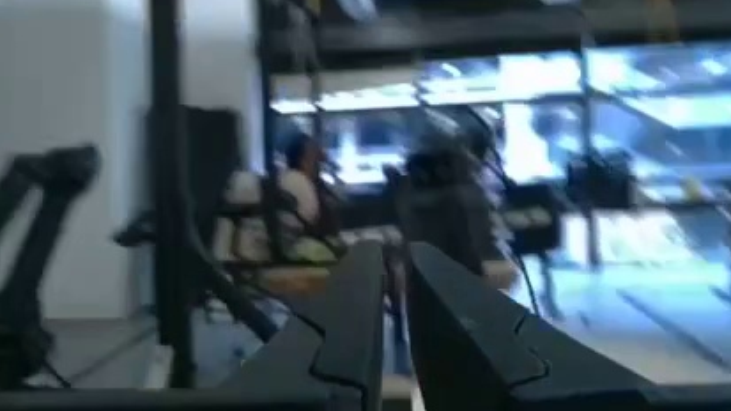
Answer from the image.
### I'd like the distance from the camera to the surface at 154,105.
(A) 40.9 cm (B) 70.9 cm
B

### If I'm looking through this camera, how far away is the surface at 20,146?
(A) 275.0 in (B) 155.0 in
B

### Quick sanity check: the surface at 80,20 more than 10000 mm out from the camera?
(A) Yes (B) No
B

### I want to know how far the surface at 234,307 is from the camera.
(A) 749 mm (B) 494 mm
A

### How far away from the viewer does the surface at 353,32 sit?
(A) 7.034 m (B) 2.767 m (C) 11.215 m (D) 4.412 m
D

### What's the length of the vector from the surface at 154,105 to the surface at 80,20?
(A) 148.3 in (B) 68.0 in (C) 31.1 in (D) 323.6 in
A

